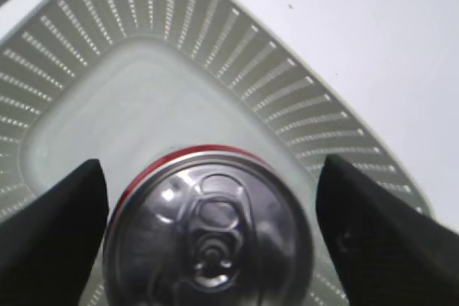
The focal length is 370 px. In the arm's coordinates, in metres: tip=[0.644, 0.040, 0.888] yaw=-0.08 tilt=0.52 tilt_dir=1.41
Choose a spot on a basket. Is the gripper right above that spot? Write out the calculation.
Basket: pixel (137, 63)
Going straight down, the gripper lands at: (203, 166)
Error right in the picture ≈ -0.040 m
Error up in the picture ≈ 0.064 m
Picture right, in the arm's axes = (cos(yaw), sin(yaw)) = (cos(-0.08), sin(-0.08)) = (0.997, -0.080)
Picture up, in the arm's axes = (-sin(yaw), cos(yaw)) = (0.080, 0.997)
Move = error right · picture right + error up · picture up = -0.040 · (0.997, -0.080) + 0.064 · (0.080, 0.997) = (-0.035, 0.067) m
Target = tip + move = (0.644, 0.040) + (-0.035, 0.067) = (0.609, 0.107) m
Distance to move = √((-0.035)² + 0.067²) = 0.076 m
Lined up (within 0.02 m)? 0.076 ≥ 0.02, so no
